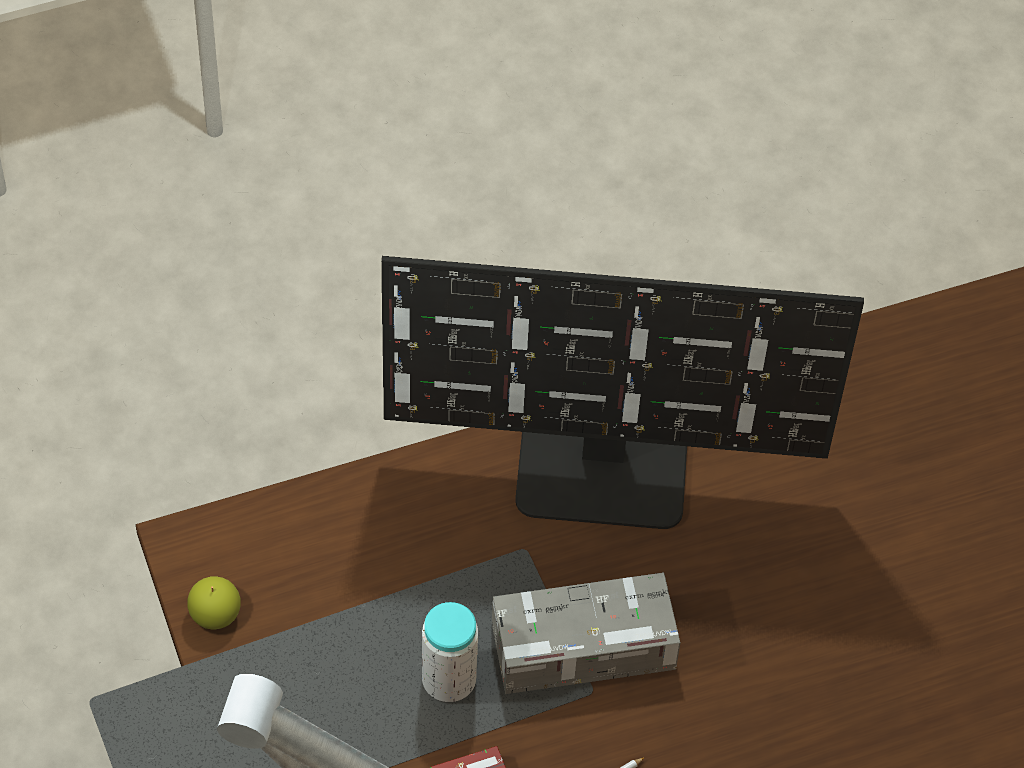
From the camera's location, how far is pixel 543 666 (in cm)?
354.8

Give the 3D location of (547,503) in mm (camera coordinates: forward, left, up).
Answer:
(3738, -46, -156)

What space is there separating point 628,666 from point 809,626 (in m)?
0.250

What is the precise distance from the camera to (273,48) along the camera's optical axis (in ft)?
16.369

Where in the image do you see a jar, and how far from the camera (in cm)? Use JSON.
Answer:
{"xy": [449, 652], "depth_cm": 347.6}

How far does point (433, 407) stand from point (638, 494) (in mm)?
298

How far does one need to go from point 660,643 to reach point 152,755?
0.644m

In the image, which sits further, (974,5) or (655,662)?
(974,5)

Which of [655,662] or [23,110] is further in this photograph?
[23,110]

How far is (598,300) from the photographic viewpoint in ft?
11.310

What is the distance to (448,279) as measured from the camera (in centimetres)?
343.7

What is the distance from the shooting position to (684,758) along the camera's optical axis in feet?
11.665

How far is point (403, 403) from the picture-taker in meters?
3.679

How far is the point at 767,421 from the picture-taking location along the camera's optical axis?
11.946 feet

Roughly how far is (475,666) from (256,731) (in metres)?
0.414

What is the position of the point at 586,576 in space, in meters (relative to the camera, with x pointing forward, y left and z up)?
(3.692, -0.096, -0.248)

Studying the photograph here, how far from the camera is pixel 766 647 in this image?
3643 millimetres

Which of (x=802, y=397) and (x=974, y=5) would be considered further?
(x=974, y=5)
